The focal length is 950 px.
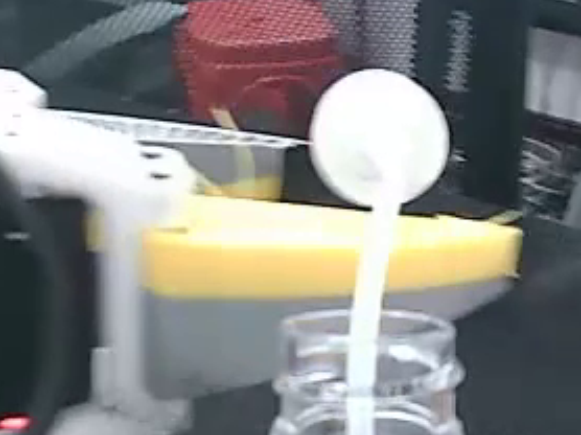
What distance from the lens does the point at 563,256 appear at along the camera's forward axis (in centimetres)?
52.1

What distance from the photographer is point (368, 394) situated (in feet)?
0.36

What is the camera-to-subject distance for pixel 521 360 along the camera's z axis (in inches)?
17.51

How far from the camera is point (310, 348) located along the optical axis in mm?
113

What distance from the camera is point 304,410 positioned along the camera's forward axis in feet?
0.37

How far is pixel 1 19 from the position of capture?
863 mm
